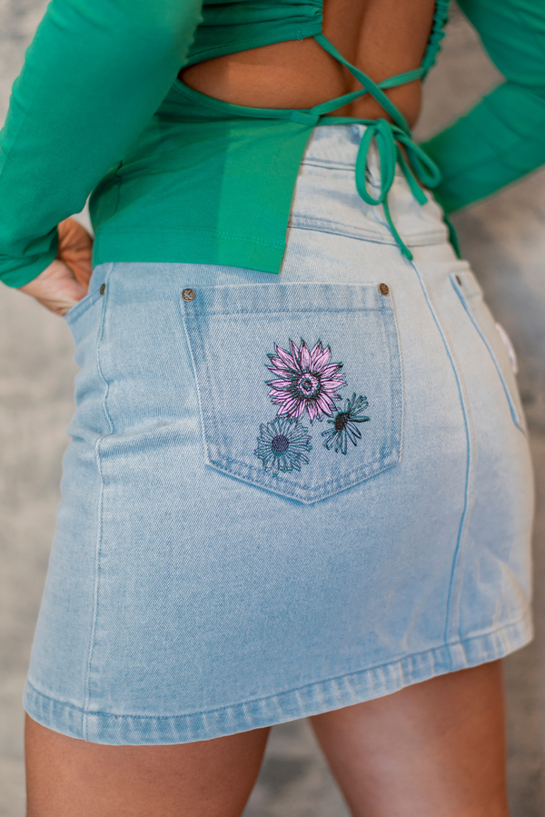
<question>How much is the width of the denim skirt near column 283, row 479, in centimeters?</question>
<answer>42cm</answer>
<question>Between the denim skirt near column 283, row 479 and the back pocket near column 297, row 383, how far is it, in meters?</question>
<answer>0.07m</answer>
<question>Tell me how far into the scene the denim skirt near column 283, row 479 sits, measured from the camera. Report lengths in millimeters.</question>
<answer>607mm</answer>
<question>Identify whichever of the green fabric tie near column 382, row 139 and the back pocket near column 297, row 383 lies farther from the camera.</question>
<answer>The green fabric tie</answer>
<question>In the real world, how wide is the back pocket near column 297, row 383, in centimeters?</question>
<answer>17cm</answer>
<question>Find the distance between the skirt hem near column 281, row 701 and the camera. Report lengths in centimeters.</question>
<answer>64cm</answer>
